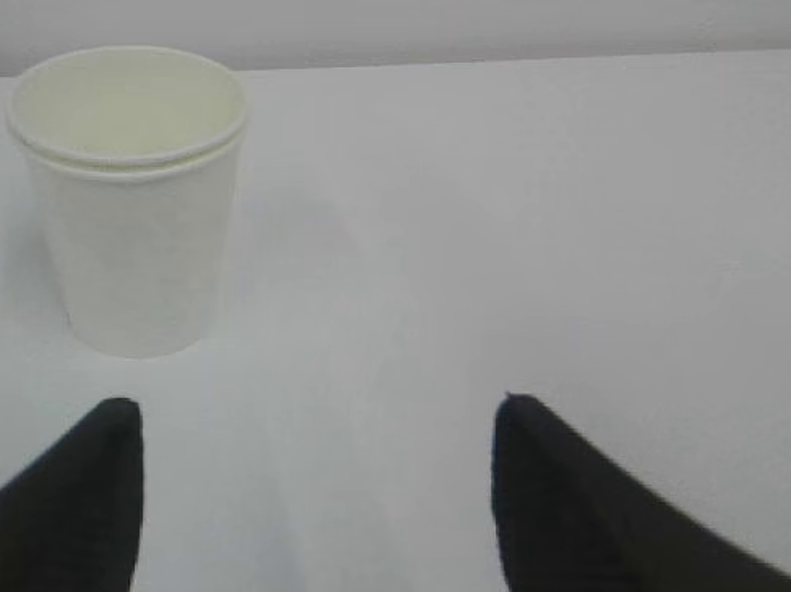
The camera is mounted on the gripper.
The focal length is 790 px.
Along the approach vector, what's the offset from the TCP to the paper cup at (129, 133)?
Approx. 16.0 cm.
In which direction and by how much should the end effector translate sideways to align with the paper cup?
Left: 6.2 cm.
